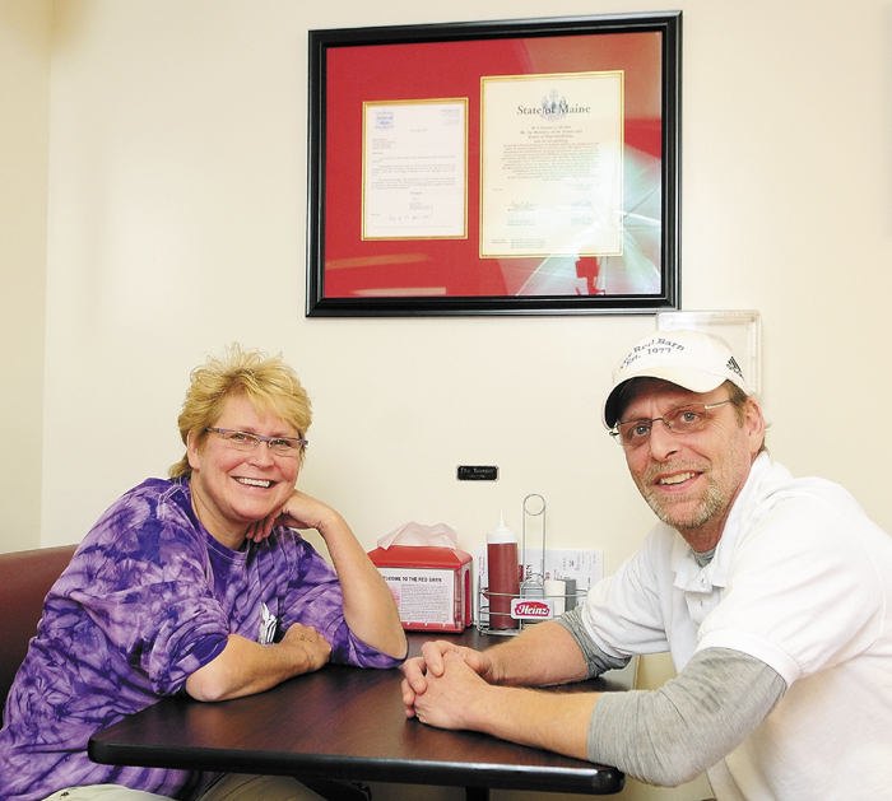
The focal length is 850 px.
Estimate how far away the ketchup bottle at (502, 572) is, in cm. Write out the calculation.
Edges: (500, 514), (504, 629)
True size ≈ 26.5 cm
Size in the image = sqrt((504 - 500)^2 + (629 - 514)^2) = 115 px
Depth = focal length * true size / size in the image = 850 * 26.5 / 115 = 195.9 cm
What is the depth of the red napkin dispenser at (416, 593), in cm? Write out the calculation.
Edges: (370, 558), (471, 558)
True size ≈ 23.4 cm
Size in the image = 471 - 370 = 101 px
Depth = focal length * true size / size in the image = 850 * 23.4 / 101 = 196.9 cm
